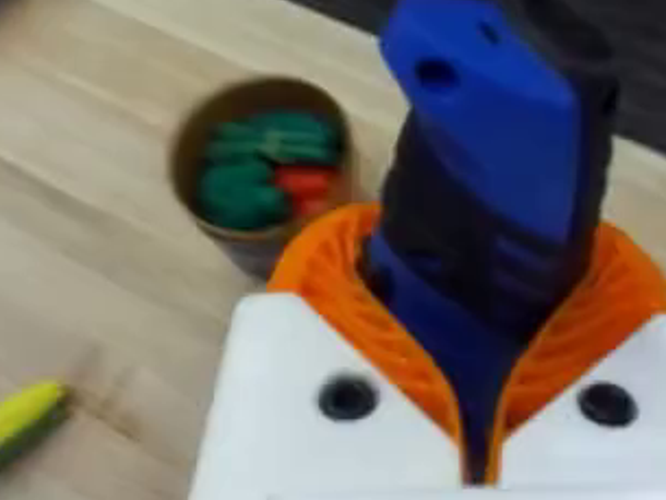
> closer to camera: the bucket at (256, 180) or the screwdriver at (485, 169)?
The screwdriver.
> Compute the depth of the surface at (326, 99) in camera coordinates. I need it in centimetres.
Approx. 61.6 cm.
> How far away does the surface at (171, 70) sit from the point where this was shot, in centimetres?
Approx. 77.4 cm.
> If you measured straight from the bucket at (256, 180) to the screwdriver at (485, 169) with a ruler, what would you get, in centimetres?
Approx. 48.2 cm.
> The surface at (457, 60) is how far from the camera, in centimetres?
Approx. 13.8 cm.
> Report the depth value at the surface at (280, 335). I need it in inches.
Approx. 5.5 in.
